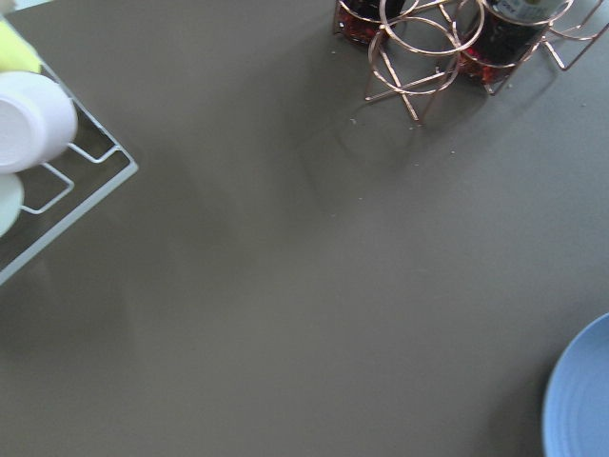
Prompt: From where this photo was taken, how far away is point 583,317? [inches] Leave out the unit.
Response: 16.2

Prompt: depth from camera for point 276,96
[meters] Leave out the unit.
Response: 0.465

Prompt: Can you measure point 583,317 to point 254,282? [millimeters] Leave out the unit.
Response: 310

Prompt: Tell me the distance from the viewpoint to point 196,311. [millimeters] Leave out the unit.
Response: 406

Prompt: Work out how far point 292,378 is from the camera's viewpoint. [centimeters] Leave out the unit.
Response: 39.2

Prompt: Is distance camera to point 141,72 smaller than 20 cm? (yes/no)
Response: No.

